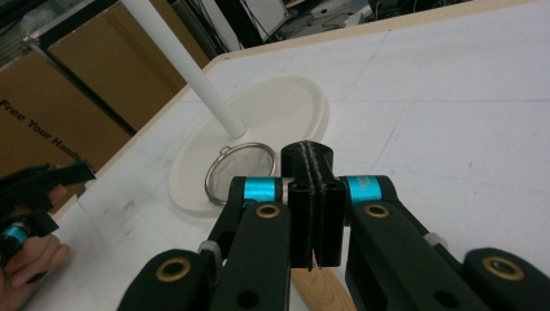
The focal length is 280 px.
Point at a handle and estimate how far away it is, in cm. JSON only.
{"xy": [318, 292], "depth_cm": 14.8}
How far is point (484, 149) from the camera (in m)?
0.177
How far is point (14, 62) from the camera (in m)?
1.471
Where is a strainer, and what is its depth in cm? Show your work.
Pixel: (236, 166)
Opposite edges: (205, 186), (270, 147)
Apparent size = √((270 - 205)² + (186 - 147)²) = 76 px
Physical size ≈ 6.8 cm
Distance from the camera = focal length × physical size / apparent size = 280 × 6.8 / 76 = 25.1 cm
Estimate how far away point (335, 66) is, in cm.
34.3
